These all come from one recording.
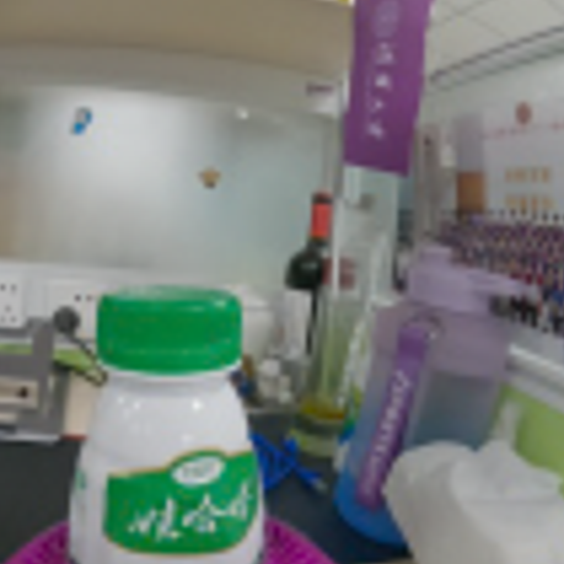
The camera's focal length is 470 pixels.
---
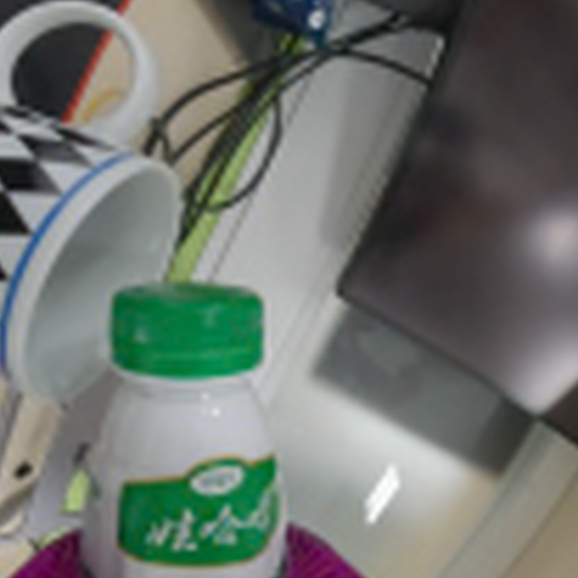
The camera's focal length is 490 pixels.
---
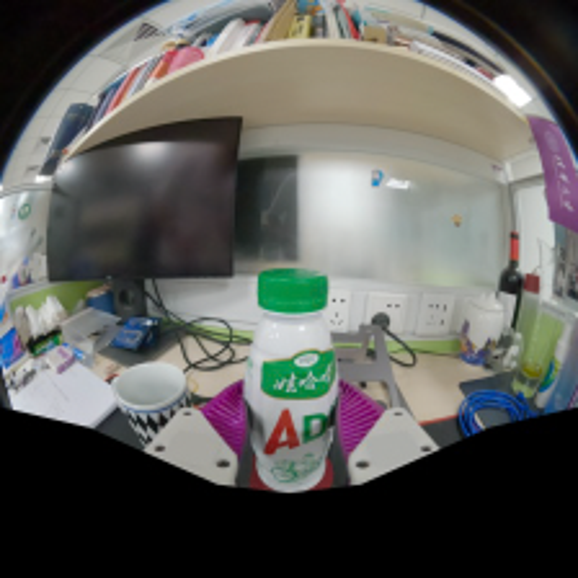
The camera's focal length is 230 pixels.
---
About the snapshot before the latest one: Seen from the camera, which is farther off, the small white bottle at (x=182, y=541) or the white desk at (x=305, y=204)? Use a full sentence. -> Seen from the camera, of the small white bottle at (x=182, y=541) and the white desk at (x=305, y=204) the further one is the white desk.
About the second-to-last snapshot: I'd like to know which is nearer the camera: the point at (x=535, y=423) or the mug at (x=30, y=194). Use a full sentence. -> Out of the point at (x=535, y=423) and the mug at (x=30, y=194), closest to the camera is the mug at (x=30, y=194).
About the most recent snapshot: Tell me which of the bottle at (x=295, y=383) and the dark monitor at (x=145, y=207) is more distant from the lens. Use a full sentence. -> Comparing the dark monitor at (x=145, y=207) and the bottle at (x=295, y=383), the more distant object is the dark monitor.
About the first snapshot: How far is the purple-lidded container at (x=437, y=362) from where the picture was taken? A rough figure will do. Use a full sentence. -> The image puts the purple-lidded container at (x=437, y=362) at a depth of 31 centimeters.
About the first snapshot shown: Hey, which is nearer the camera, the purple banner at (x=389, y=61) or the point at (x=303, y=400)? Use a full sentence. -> For the purple banner at (x=389, y=61) versus the point at (x=303, y=400), closer to the camera is the purple banner at (x=389, y=61).
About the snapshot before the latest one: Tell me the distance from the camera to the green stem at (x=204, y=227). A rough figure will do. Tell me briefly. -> The green stem at (x=204, y=227) sits 43 centimeters from the camera.
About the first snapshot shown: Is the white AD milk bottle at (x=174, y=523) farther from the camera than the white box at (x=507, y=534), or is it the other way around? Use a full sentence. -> Between the white AD milk bottle at (x=174, y=523) and the white box at (x=507, y=534), the greater distance from the camera belongs to the white box.
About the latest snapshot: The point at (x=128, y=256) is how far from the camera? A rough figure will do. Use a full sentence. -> The image puts the point at (x=128, y=256) at a depth of 36 centimeters.
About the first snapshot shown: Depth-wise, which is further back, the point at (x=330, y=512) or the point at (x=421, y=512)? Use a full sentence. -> Of the two, the point at (x=330, y=512) and the point at (x=421, y=512), the farther is the point at (x=330, y=512).
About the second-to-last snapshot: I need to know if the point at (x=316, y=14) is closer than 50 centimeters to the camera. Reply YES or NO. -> YES
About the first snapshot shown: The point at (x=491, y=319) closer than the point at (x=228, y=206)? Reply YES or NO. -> YES
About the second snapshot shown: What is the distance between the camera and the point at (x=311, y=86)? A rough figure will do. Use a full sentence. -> The distance from the camera to the point at (x=311, y=86) is 42 centimeters.
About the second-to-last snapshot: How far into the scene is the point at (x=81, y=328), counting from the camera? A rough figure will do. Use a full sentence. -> The distance from the camera to the point at (x=81, y=328) is 15 centimeters.
